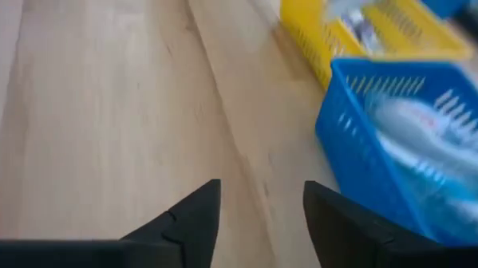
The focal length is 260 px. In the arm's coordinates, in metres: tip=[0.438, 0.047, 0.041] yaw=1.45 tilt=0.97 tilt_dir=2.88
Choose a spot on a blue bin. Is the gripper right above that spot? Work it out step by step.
Blue bin: at (424, 79)
Spot straight below the gripper: (242, 225)
Offset right in the image ~ 0.131 m
Offset up in the image ~ 0.105 m
Image right, in the arm's axes = (cos(yaw), sin(yaw)) = (cos(1.45), sin(1.45)) = (0.121, 0.993)
Image up, in the arm's axes = (-sin(yaw), cos(yaw)) = (-0.993, 0.121)
Move = offset right * image right + offset up * image up = 0.131 * (0.121, 0.993) + 0.105 * (-0.993, 0.121) = (-0.088, 0.143) m
Goal = tip + move = (0.438, 0.047) + (-0.088, 0.143) = (0.350, 0.190) m
Distance to move = sqrt((-0.088)**2 + 0.143**2) = 0.168 m
Lined up (within 0.02 m)? 0.168 >= 0.02, so no
